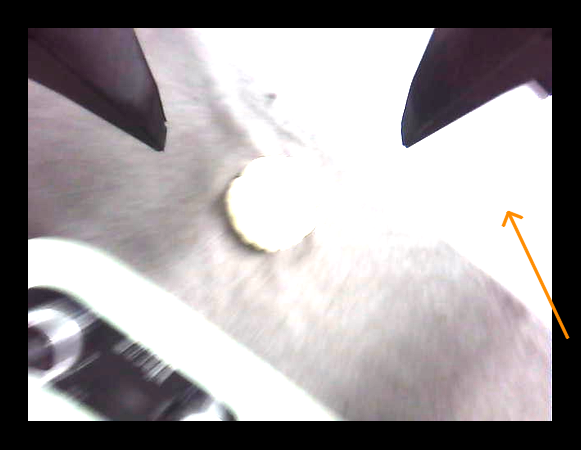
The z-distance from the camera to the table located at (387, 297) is 256 mm.
